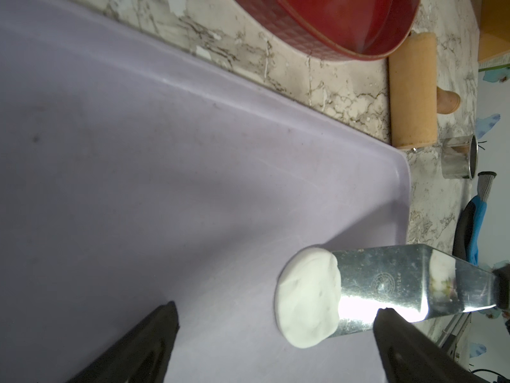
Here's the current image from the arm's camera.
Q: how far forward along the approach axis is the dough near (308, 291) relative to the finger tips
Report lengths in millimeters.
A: Around 41 mm.
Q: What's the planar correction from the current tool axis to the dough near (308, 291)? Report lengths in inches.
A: Right 0.9 in / down 1.3 in.
